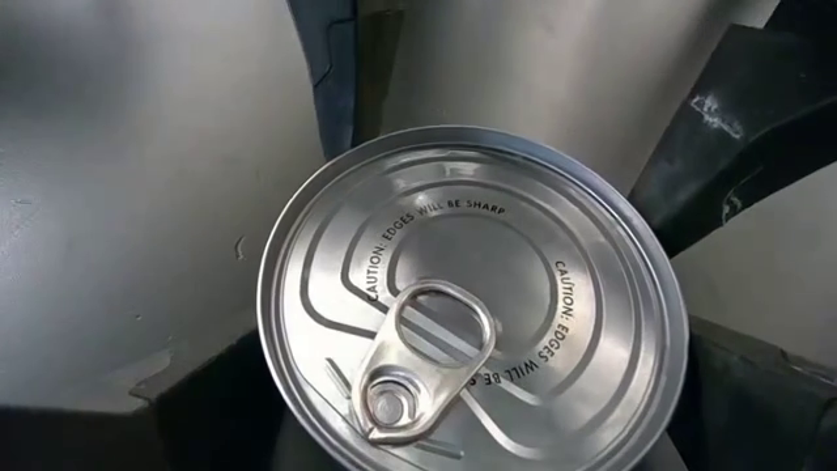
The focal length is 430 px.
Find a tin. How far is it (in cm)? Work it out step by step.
Position in the image: (475, 332)
Edge pixels: (258, 297), (681, 300)
Apparent span = √((681 − 258)² + (300 − 297)²) = 423 px
True span ≈ 8.0 cm
Distance = focal length × true span ÷ apparent span = 430 × 8.0 ÷ 423 = 8.1 cm
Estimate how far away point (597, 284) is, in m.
0.081
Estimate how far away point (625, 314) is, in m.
0.078
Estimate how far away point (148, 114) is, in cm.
14.5
